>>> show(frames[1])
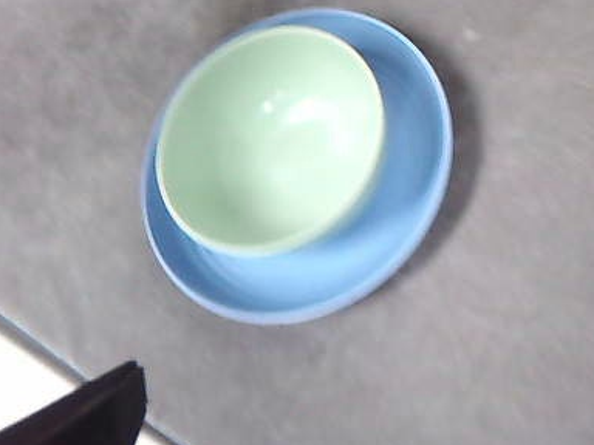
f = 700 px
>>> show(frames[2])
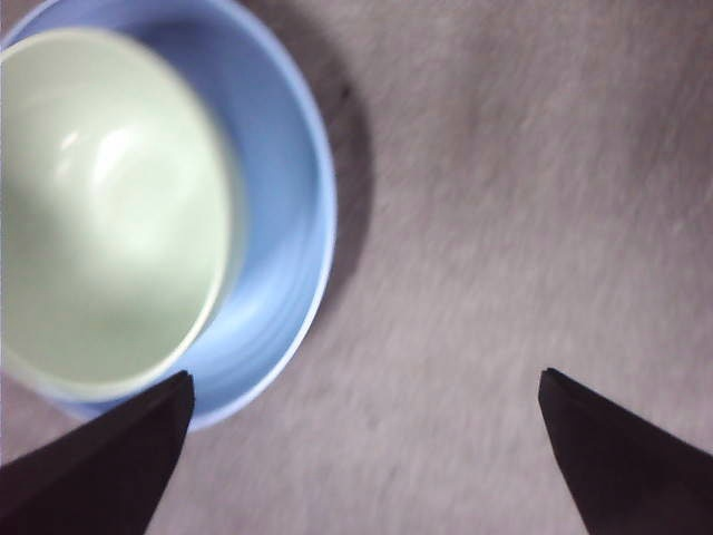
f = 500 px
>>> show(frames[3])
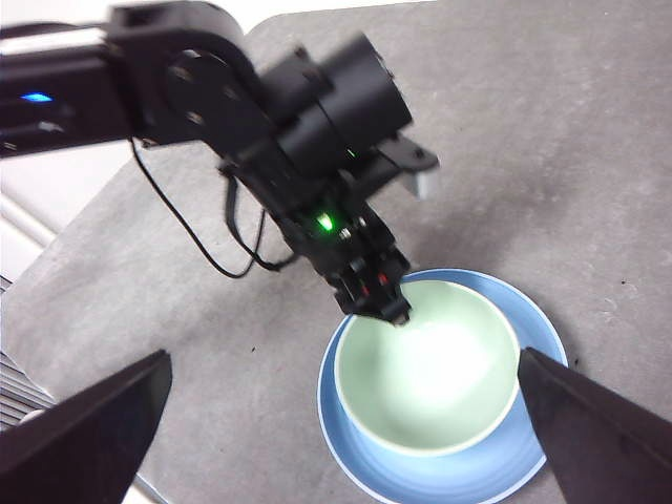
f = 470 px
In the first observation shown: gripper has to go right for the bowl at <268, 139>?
no
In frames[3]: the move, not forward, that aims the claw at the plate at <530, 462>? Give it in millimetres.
128 millimetres right, then 183 millimetres down
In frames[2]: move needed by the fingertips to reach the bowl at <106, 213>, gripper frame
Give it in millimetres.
131 millimetres left, then 5 millimetres up, then 142 millimetres forward
